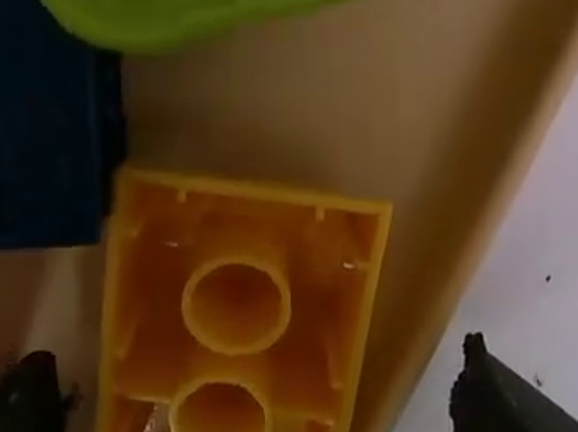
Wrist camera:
How should I move — left/right, up/down — so the gripper aims at the orange-yellow block? (in inches)
left 0.1, then up 0.8

